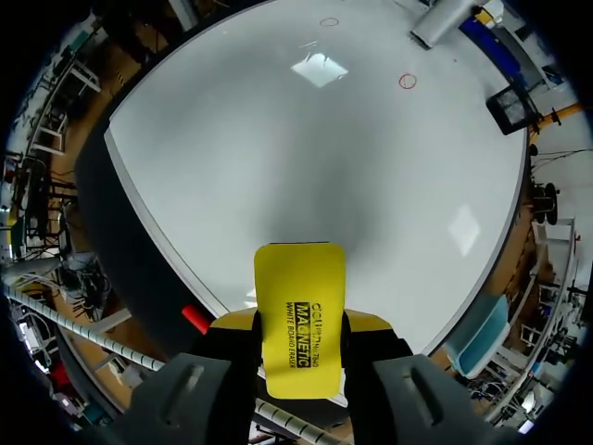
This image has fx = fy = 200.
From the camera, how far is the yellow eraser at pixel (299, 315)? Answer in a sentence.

That's 9.4 centimeters.

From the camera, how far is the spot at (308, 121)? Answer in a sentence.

That's 17.2 centimeters.

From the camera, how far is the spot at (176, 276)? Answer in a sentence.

That's 17.0 centimeters.

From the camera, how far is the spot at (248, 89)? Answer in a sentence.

That's 17.1 centimeters.

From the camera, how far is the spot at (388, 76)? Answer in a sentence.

That's 17.4 centimeters.

